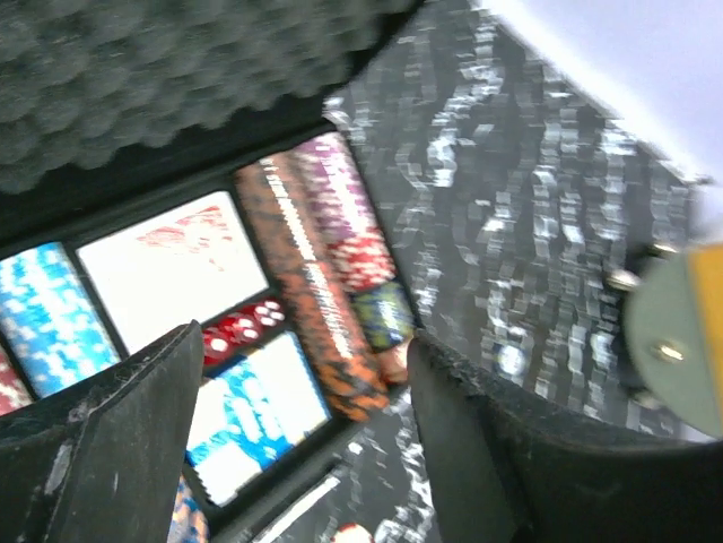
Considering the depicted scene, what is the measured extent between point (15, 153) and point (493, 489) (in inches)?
8.09

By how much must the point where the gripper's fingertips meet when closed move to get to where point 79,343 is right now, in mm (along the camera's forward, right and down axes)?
(69, -114, 15)

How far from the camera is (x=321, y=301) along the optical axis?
30.5 centimetres

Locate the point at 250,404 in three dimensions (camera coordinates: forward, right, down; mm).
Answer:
(288, -67, 80)

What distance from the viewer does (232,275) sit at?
11.37 inches

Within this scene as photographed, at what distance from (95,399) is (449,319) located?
0.383m

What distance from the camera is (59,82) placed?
0.157m

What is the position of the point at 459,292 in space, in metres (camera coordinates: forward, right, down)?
(0.454, 0.087, 0.019)

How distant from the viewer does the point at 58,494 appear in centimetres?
6.0

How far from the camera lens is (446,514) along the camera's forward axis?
108 millimetres

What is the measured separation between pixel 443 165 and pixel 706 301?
31.1 cm

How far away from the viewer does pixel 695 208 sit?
31.67 inches

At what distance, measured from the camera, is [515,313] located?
504mm

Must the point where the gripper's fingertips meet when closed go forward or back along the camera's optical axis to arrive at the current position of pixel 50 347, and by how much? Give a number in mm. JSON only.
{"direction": "forward", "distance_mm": 60}

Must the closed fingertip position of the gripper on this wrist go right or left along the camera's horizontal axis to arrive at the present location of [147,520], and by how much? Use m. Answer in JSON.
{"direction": "left", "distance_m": 0.025}

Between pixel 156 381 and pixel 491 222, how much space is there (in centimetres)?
43.1

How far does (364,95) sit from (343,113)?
28 mm

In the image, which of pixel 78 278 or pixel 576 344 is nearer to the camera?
pixel 78 278

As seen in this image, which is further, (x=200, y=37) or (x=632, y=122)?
(x=632, y=122)

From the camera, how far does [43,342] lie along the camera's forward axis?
20.7 centimetres

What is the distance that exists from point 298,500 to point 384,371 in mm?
107

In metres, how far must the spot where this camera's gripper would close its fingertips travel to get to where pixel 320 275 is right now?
0.157

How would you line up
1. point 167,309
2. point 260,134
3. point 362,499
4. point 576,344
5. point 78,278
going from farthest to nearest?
1. point 576,344
2. point 362,499
3. point 260,134
4. point 167,309
5. point 78,278

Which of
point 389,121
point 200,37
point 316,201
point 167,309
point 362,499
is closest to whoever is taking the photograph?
point 200,37

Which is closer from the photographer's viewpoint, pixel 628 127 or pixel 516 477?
pixel 516 477

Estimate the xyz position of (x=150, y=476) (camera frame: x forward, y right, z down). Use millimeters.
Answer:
(97, -44, 43)

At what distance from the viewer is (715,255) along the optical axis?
0.512 meters
